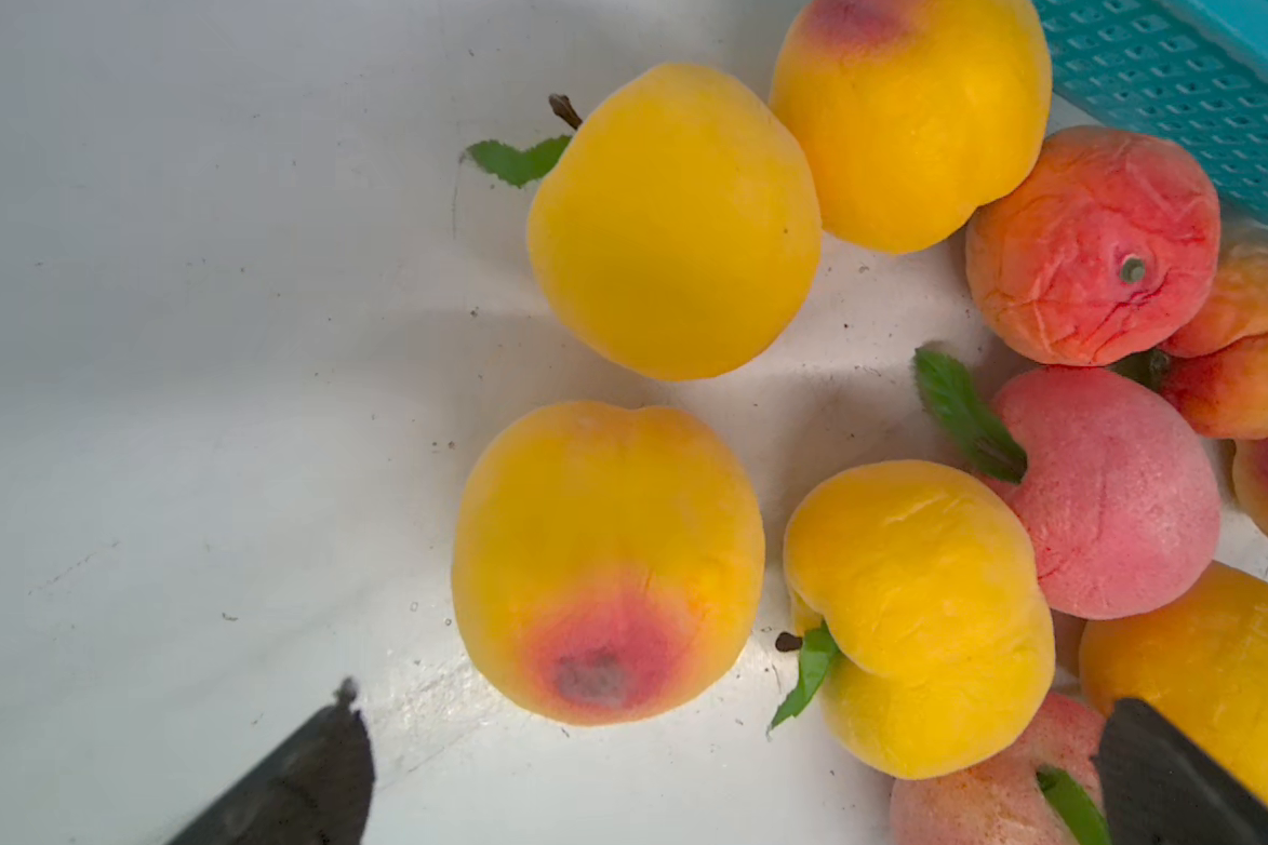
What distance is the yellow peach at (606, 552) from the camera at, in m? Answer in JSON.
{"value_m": 0.154}
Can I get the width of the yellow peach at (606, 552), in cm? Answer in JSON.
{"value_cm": 7.0}
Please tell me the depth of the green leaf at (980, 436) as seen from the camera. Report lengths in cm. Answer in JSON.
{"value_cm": 23.8}
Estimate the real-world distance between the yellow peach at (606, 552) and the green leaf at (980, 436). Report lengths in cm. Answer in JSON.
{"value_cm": 14.0}
